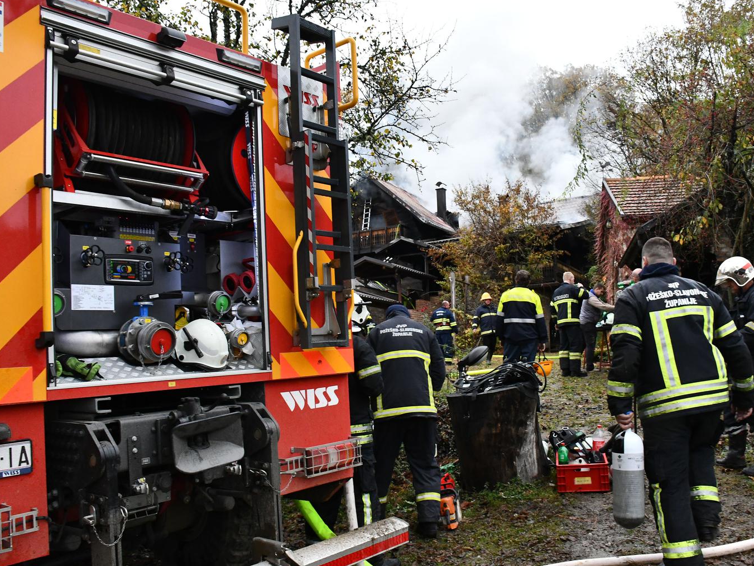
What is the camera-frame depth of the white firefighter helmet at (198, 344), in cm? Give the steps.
Opposite edges: (175, 346), (228, 346)
True size across the view ≈ 27.6 cm
Size in pixels = 228 − 175 = 53 px
Focal length ≈ 670 px
Distance from the camera = focal length × true size ÷ size in pixels = 670 × 27.6 ÷ 53 = 348.9 cm
